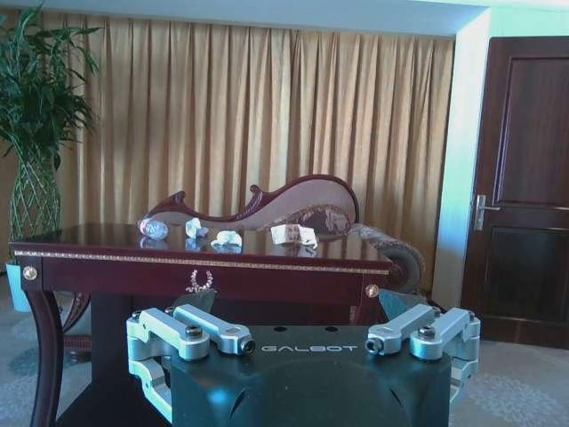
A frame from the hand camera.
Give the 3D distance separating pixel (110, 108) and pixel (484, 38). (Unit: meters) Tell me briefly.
Straight-line distance, pixel (110, 108) to pixel (484, 38): 3.02m.
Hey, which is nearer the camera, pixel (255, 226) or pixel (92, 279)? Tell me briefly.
For pixel (255, 226) versus pixel (92, 279), closer to the camera is pixel (92, 279).
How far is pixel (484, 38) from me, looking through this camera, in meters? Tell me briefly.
The z-distance from the camera to pixel (484, 38) is 2.36m.
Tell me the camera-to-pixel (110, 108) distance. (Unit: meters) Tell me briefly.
Pixel (110, 108) has a depth from the camera of 3.10m.
